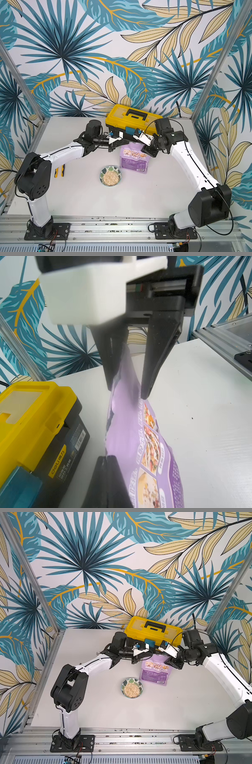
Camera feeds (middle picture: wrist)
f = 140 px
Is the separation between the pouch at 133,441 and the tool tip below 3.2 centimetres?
nope
